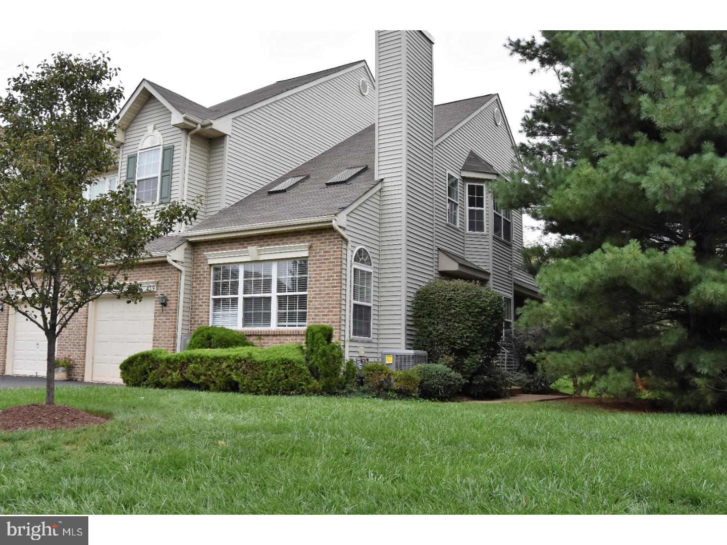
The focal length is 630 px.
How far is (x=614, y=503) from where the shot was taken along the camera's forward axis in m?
3.96

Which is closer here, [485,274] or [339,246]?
[339,246]

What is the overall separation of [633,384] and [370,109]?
1527 centimetres

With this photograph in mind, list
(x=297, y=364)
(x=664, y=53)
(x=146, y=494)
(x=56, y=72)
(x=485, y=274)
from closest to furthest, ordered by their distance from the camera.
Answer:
(x=146, y=494) < (x=56, y=72) < (x=664, y=53) < (x=297, y=364) < (x=485, y=274)

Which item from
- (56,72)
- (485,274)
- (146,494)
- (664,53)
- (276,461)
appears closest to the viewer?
(146,494)

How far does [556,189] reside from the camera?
10.1 m

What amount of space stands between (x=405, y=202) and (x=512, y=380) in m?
4.78

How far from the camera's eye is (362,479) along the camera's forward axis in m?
4.40

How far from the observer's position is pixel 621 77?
10.2m

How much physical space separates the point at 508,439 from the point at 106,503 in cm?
352

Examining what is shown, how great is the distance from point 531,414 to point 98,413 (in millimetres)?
5479

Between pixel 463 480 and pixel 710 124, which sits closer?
pixel 463 480

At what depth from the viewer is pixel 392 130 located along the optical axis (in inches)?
553

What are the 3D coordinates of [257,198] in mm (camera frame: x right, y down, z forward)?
(-2681, -1879, 15969)

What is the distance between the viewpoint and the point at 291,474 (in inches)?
176

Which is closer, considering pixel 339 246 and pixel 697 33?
pixel 697 33

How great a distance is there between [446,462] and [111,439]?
3053 millimetres

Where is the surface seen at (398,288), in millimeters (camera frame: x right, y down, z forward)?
(732, 337, 13406)

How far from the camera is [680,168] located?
8.55m

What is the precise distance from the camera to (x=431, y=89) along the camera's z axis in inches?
606

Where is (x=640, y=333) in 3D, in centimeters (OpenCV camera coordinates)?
(432, 95, 987)

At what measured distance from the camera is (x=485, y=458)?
16.4ft

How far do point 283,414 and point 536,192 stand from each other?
6.20 m
